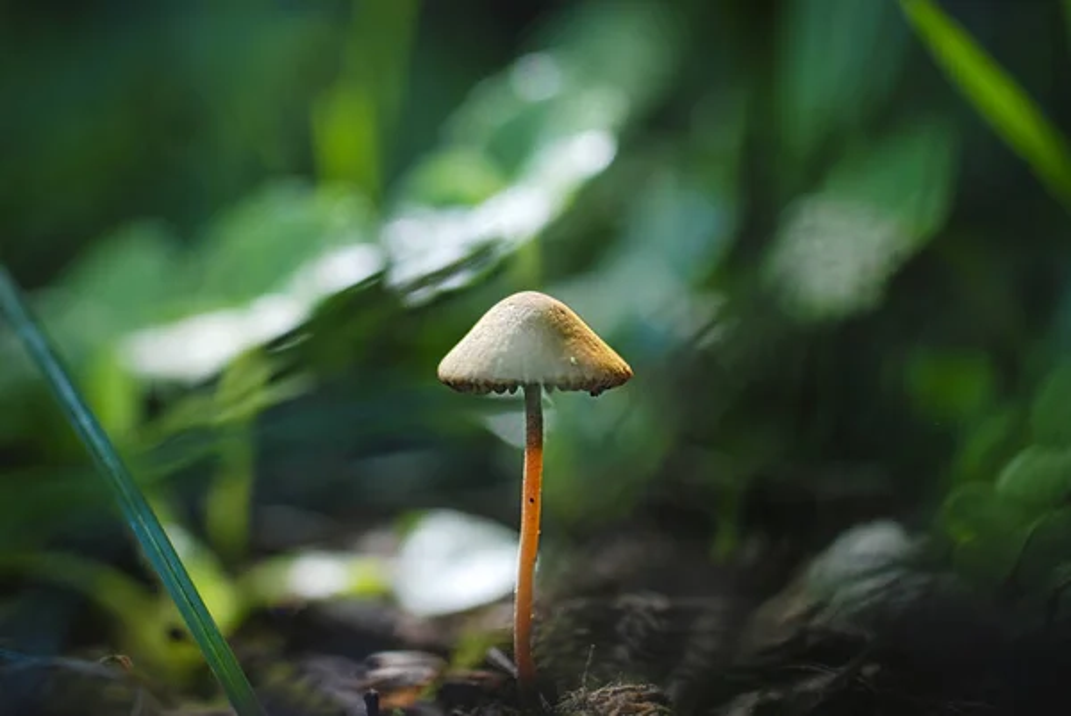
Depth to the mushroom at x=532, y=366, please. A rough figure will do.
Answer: 214 millimetres
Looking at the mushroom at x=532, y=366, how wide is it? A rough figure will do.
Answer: 23 millimetres
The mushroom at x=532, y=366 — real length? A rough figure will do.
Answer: 49 millimetres
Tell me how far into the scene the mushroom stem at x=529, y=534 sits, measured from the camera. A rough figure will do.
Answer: 229 millimetres
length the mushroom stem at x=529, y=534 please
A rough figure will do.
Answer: 40 millimetres
